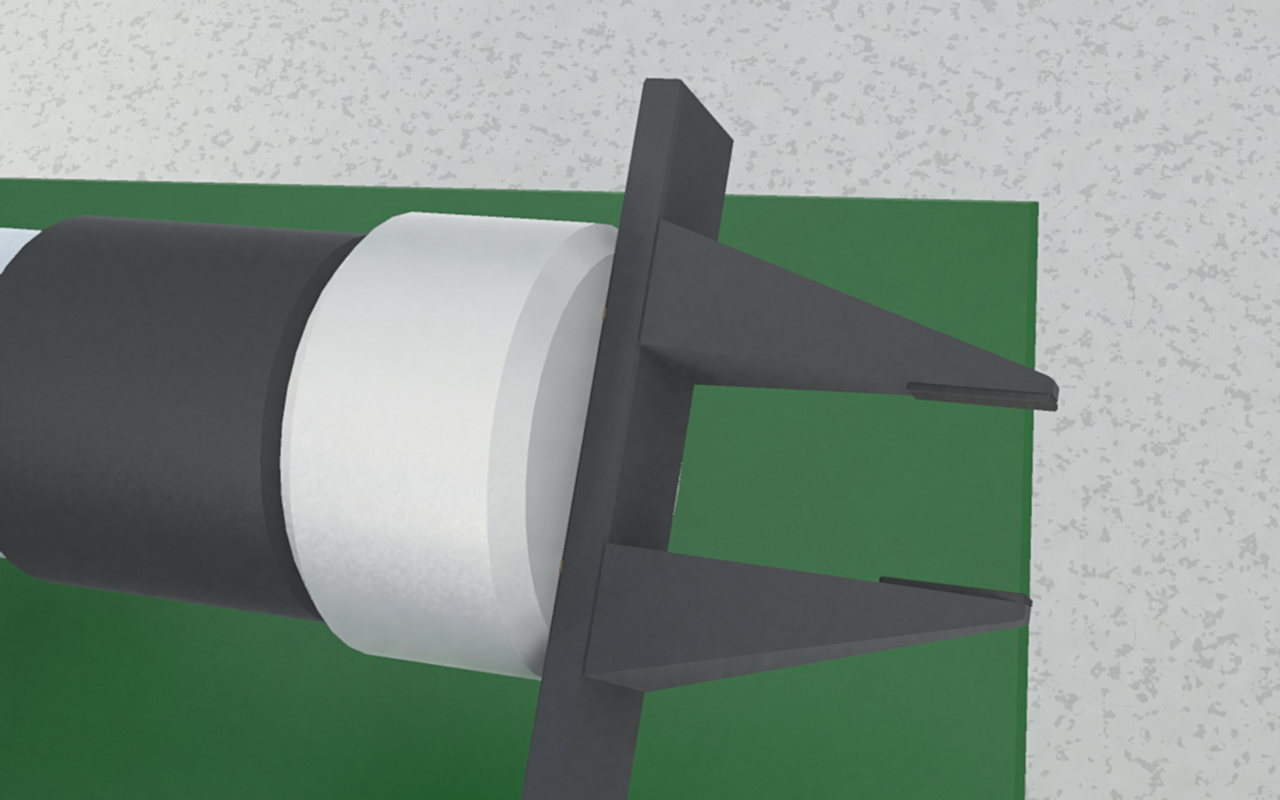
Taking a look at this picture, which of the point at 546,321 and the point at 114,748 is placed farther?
the point at 114,748

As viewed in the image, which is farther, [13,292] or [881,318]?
[13,292]

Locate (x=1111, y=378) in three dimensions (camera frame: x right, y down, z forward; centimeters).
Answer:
(31.6, -1.4, 135.3)

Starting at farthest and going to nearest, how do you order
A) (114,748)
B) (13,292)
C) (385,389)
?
(114,748) → (13,292) → (385,389)

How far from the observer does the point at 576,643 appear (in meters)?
0.258

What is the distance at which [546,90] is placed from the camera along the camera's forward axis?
1532 millimetres

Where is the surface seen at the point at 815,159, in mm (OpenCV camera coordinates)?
(128, -175, 1470)

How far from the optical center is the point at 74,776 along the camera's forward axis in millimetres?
381

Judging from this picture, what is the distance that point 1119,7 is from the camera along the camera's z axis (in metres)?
1.503

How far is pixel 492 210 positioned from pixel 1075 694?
89.8 centimetres

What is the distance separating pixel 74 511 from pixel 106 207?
18.3 centimetres

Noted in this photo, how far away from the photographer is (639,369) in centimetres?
26.5

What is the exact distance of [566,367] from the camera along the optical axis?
0.258 m

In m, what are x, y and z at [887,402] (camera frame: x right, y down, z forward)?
(0.049, 0.000, 0.399)

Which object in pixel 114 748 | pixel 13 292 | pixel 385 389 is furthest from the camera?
pixel 114 748

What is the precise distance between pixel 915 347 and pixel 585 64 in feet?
4.291

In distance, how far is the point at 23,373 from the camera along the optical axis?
277mm

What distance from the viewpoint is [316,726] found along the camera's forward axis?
0.380 meters

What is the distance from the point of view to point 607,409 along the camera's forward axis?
264mm

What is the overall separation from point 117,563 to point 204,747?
10.8 cm

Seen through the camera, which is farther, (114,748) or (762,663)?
(114,748)

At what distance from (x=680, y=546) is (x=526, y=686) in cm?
4.0
